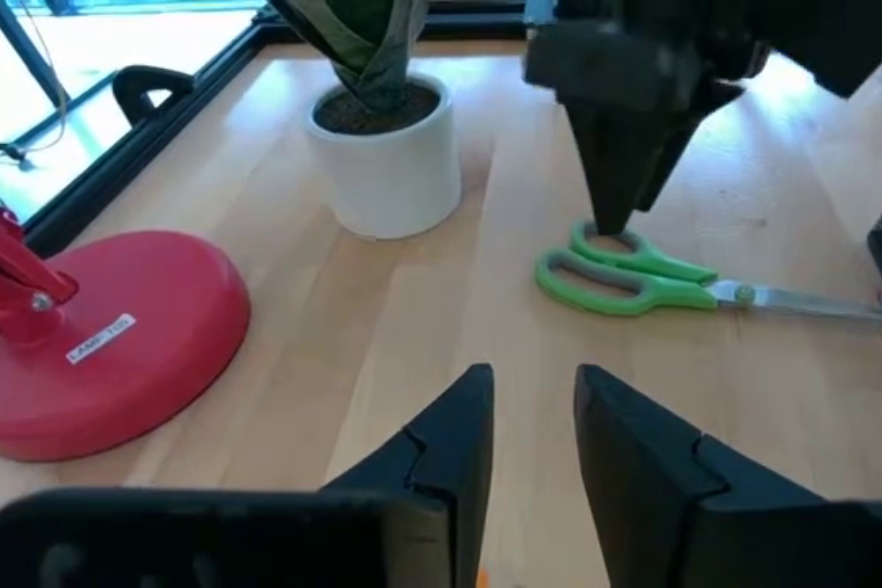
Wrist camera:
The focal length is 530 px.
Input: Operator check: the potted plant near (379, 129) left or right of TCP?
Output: Left.
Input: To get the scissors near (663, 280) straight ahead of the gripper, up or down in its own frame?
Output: Down.
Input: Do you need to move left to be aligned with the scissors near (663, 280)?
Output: No.
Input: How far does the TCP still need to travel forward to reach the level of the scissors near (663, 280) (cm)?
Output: Around 19.1 centimeters.
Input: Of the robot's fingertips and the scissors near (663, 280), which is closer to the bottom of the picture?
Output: The robot's fingertips.
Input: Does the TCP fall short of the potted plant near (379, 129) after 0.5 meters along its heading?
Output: No.
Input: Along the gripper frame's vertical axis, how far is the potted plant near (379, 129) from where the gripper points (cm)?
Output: Up by 4.2 centimeters.
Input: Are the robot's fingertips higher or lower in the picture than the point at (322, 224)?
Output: Lower.
